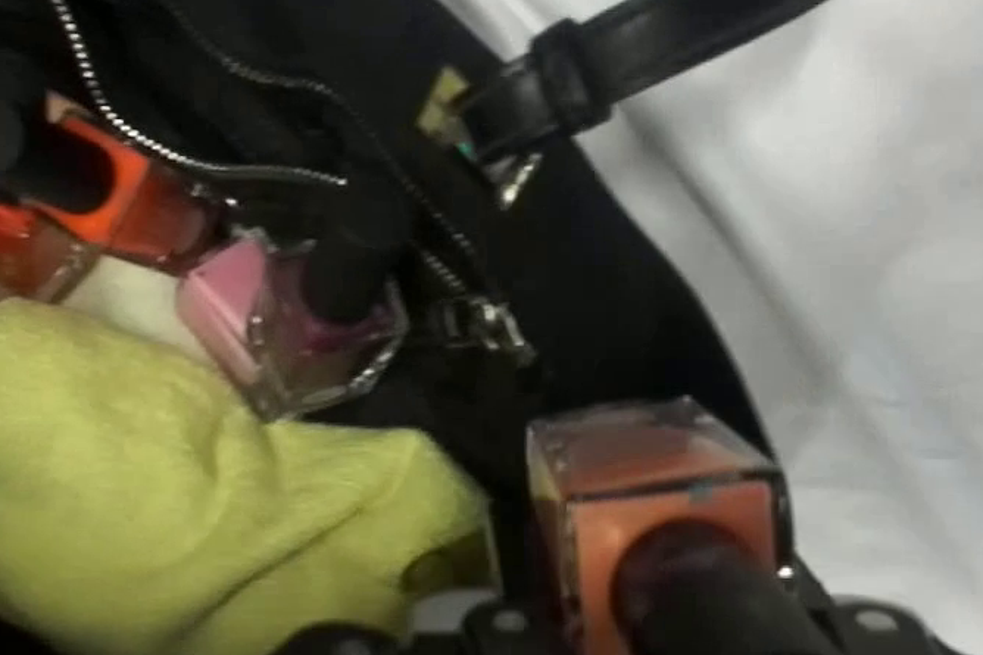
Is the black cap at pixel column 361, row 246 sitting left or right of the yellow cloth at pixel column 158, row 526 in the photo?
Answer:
right
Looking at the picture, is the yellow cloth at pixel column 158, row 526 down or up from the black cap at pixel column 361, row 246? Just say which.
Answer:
down
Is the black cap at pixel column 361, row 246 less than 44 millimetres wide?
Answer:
Yes
